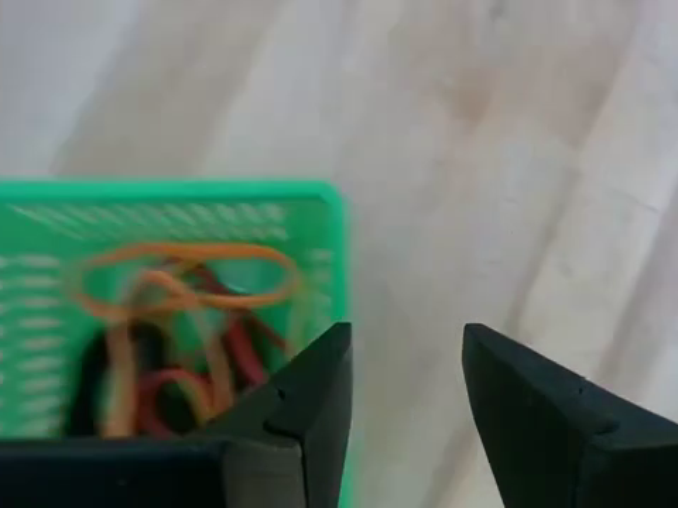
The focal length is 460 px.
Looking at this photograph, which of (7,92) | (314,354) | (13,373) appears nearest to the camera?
(314,354)

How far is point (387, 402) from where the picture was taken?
0.184 m

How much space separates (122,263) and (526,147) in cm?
16.8

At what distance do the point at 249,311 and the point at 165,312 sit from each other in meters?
0.030

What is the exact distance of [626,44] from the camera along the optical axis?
196 mm

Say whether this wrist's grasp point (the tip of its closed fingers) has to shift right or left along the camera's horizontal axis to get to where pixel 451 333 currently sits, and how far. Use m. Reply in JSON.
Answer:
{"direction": "right", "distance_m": 0.029}

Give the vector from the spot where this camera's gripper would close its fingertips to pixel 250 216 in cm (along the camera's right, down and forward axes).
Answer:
(-4.6, -3.3, 4.6)

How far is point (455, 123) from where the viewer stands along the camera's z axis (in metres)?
0.190

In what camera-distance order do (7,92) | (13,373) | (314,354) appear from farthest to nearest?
(7,92) > (13,373) > (314,354)

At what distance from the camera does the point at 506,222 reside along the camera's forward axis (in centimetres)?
19.0

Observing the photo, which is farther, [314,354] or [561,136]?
[561,136]

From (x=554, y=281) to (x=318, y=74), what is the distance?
0.132 m

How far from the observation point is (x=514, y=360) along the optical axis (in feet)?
0.264

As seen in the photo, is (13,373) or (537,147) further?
(537,147)

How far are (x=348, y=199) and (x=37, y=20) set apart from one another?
0.137 meters

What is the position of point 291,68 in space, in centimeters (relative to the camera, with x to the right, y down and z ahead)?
(-1.9, -7.5, 18.7)

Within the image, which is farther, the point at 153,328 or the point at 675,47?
the point at 675,47

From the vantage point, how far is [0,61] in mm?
180

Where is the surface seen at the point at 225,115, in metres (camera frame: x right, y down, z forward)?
(-0.045, -0.055, 0.185)

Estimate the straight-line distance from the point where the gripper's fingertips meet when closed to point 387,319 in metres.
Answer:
0.077

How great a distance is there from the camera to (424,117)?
0.189 m

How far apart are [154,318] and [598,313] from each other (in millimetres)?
180

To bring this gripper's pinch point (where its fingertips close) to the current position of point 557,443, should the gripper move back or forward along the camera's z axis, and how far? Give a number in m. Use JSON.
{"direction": "back", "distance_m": 0.046}

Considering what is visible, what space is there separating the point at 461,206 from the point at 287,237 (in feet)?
0.240

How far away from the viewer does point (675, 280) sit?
193mm

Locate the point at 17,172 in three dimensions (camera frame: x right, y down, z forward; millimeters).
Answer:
(-121, -31, 179)

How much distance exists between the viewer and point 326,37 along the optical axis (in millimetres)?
188
